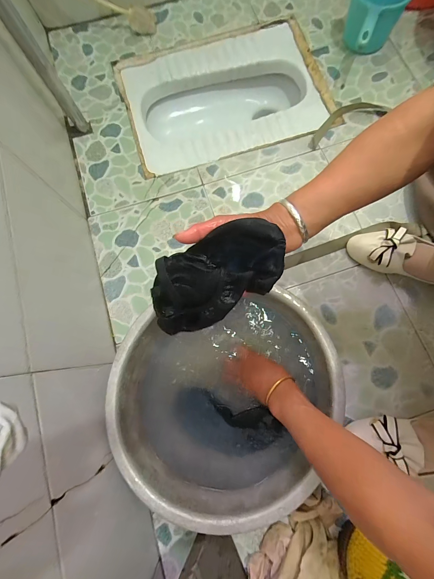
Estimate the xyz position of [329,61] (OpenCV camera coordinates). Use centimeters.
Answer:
(29.8, -60.6, 68.6)

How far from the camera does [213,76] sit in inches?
28.93

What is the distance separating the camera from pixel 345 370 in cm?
50.8

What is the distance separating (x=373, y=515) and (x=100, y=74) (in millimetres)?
1033

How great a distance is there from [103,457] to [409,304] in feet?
2.00

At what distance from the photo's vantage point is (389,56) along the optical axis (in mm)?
669

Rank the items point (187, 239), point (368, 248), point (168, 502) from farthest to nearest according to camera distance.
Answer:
point (368, 248) > point (168, 502) > point (187, 239)

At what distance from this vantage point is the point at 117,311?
56.1 cm

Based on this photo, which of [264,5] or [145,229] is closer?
[145,229]

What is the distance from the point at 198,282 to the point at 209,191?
384mm

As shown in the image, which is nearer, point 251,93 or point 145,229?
point 145,229

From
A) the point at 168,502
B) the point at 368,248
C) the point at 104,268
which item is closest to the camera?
the point at 168,502

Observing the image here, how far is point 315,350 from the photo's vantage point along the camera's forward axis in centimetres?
44.0

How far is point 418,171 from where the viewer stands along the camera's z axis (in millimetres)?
266

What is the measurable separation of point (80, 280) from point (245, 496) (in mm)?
482

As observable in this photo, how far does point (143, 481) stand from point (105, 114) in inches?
31.77

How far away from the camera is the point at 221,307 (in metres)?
0.31

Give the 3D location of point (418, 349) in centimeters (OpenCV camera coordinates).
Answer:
(39.3, 11.6, 50.8)

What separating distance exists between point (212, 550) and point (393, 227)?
645mm

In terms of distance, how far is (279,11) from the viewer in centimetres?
73.4

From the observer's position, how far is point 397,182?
0.27 metres

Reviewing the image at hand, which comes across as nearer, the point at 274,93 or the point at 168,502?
the point at 168,502

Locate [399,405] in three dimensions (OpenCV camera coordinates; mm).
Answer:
(337, 214, 484)
